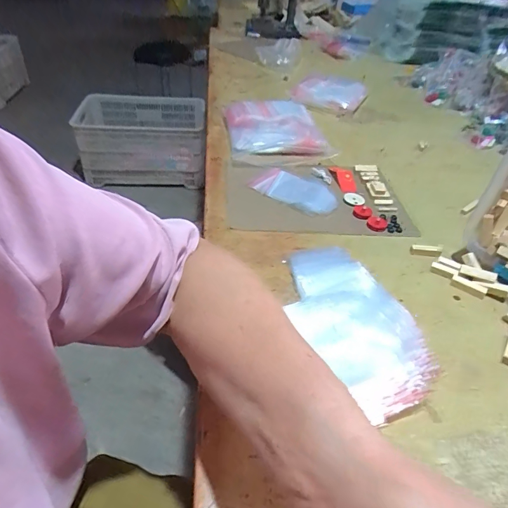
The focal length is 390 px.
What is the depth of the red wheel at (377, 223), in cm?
58.3
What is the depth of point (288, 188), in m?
0.635
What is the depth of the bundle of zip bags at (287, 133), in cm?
77.4
